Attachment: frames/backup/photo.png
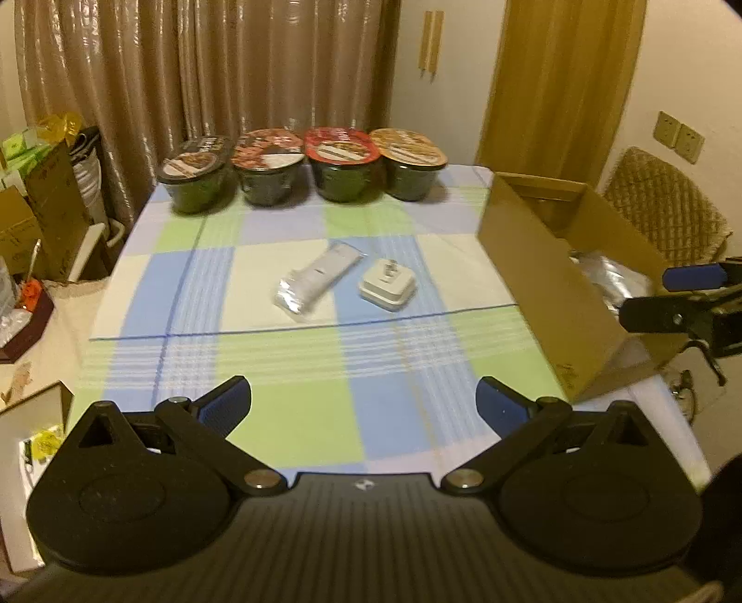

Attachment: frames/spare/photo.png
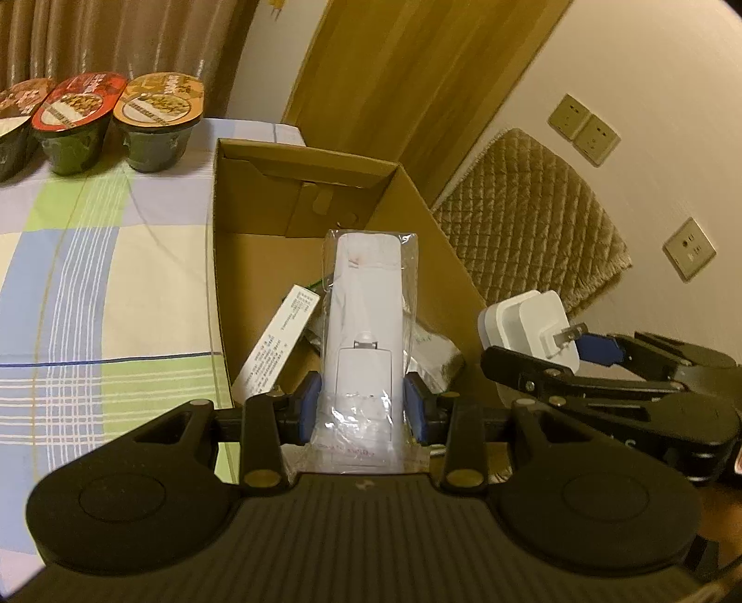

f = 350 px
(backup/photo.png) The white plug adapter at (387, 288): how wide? 2.7 inches
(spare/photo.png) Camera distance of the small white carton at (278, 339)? 10.0 inches
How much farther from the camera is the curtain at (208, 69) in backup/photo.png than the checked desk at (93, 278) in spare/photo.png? 32.5 inches
